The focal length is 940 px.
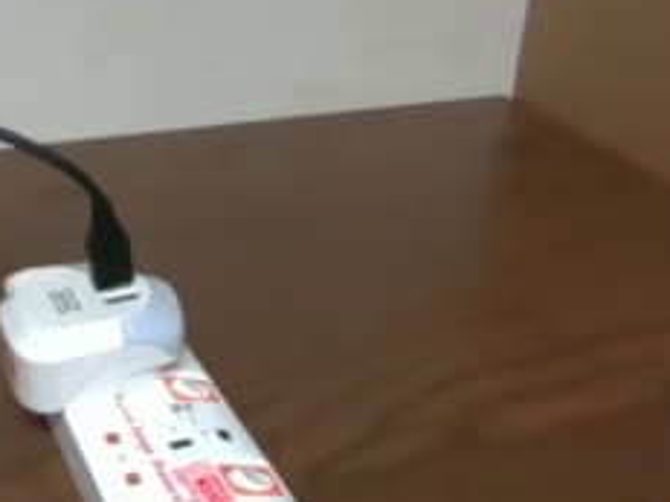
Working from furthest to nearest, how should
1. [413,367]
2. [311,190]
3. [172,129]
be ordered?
[172,129], [311,190], [413,367]

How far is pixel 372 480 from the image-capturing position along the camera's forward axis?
14.31 inches

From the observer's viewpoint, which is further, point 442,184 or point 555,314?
point 442,184

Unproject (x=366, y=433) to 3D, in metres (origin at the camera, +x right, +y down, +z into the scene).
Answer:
(0.011, 0.074, 0.388)

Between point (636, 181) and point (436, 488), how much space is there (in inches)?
13.69

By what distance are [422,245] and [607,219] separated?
0.124 meters

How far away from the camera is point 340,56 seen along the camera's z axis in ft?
2.293

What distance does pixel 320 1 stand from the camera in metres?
0.669

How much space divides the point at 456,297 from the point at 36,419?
225mm

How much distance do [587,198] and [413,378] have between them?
241mm

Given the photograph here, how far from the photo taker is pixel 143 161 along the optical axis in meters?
0.606

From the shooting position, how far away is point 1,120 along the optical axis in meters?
0.589

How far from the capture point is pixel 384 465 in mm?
373

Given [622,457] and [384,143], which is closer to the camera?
[622,457]

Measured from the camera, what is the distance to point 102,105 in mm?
622

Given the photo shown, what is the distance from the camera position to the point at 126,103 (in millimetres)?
629

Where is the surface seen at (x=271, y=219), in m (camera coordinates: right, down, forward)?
(-0.039, -0.018, 0.550)

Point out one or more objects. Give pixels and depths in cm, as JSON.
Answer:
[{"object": "socket", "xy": [169, 477], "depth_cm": 31.1}]
